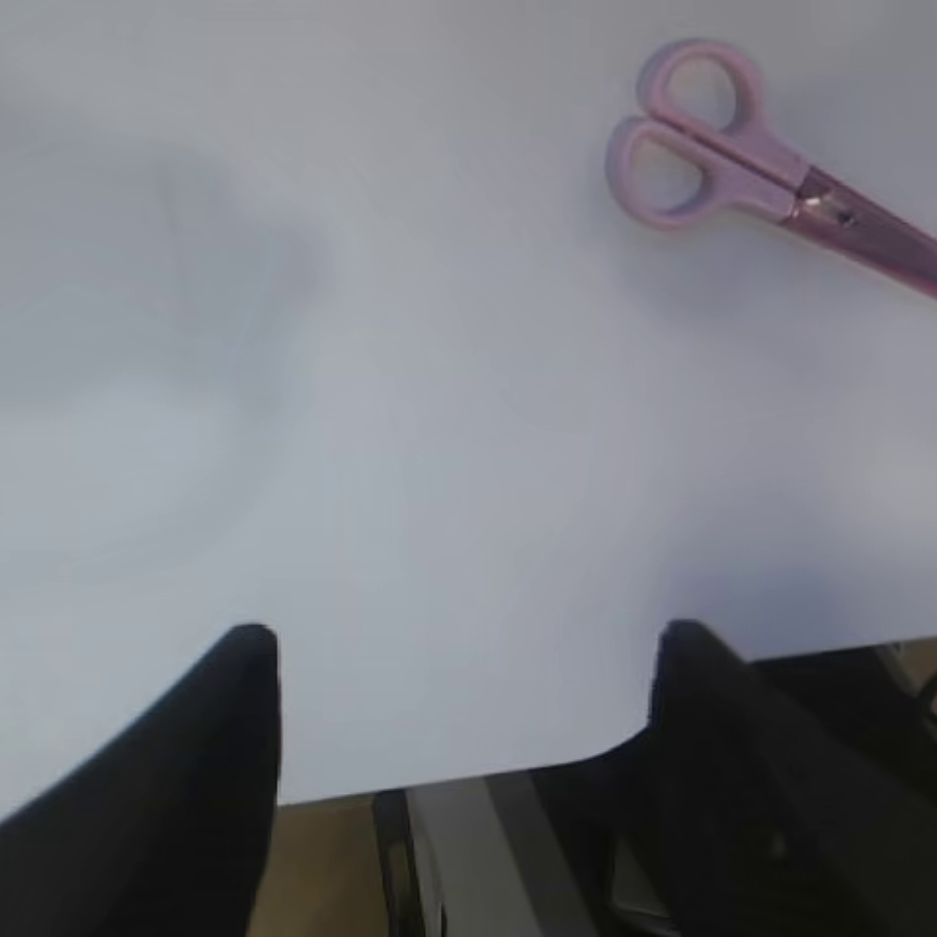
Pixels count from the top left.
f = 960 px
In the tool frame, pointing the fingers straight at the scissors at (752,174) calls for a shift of 8.5cm right and 4.6cm up.
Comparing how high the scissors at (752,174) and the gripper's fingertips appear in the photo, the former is higher.
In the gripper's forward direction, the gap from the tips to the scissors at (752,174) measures 19.2cm.
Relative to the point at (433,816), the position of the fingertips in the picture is higher.
